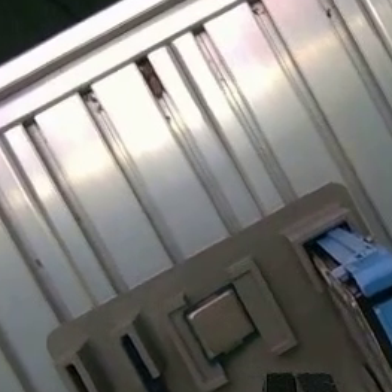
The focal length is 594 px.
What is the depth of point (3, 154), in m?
0.368
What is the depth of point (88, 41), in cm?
36.8
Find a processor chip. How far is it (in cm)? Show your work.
Position in the image: (221, 324)
Endpoints: (195, 338), (246, 311)
Size in the image = sqrt((246 - 195)^2 + (338 - 311)^2) = 58 px
True size: about 3.4 cm
Depth = focal length * true size / size in the image = 594 * 3.4 / 58 = 34.8 cm
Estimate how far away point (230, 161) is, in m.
0.372
